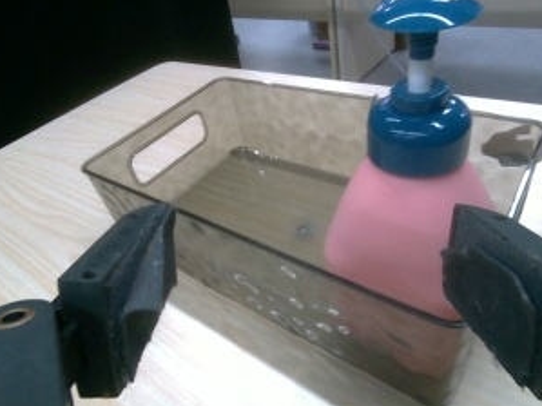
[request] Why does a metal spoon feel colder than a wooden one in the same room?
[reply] Metal conducts heat away from your hand faster than wood does.
[request] i need the depth for the bottle near (405, 227)
I need it in centimetres.
[reply] 15 cm
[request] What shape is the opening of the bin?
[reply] A rectangle with rounded corners
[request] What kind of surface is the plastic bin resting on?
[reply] It is resting on a light-coloured tabletop with a wood-grain look.
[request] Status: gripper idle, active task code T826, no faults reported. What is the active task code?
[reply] T826
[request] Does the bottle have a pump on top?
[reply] Yes, the bottle has a pump on top.
